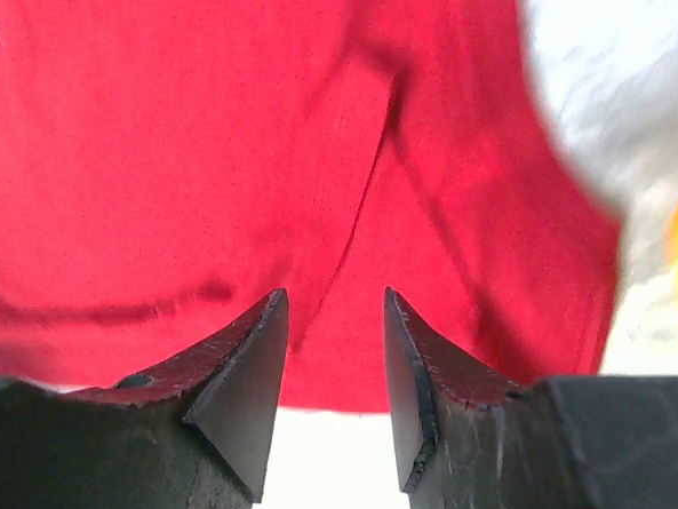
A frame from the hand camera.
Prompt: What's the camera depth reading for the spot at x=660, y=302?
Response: 18.1 cm.

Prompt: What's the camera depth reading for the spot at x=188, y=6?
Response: 22.5 cm.

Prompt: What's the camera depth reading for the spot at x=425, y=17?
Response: 17.7 cm.

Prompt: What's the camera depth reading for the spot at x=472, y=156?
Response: 19.1 cm.

